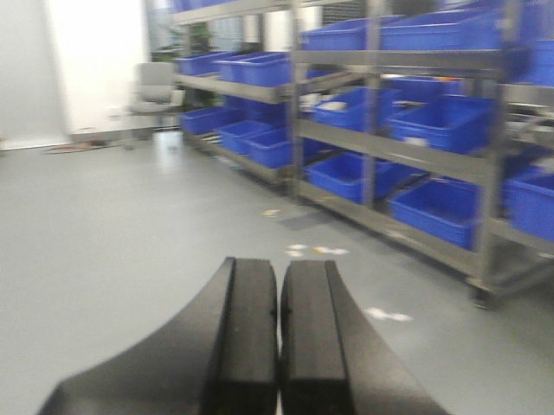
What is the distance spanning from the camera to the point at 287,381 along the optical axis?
73 mm

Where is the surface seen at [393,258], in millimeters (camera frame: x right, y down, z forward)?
(629, 347, 2128)

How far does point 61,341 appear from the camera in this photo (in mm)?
1597

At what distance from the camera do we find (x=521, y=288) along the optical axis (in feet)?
6.024

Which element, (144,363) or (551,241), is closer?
(144,363)

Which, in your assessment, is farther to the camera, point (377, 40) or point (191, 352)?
point (377, 40)

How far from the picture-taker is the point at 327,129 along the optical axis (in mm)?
2412

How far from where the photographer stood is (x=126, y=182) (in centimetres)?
338.1

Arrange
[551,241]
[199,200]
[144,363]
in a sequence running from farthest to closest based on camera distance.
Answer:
[199,200], [551,241], [144,363]

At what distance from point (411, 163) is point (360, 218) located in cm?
48.5

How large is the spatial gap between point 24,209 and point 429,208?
2571 mm

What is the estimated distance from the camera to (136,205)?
2.904m

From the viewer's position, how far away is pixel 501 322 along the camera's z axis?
5.396ft

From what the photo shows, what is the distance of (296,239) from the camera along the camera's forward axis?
7.685ft

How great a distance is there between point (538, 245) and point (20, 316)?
6.461 feet

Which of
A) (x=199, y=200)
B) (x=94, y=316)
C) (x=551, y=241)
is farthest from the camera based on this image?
(x=199, y=200)

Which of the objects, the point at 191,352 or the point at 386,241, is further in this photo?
the point at 386,241

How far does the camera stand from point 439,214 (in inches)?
85.15

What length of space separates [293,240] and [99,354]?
3.740ft

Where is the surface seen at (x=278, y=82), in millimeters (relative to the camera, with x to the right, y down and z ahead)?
(74, -687, 2766)

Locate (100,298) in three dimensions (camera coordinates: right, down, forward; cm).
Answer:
(-71.4, 47.6, 184.8)

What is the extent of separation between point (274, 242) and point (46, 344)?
1158 mm

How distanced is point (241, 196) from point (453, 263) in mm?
1542
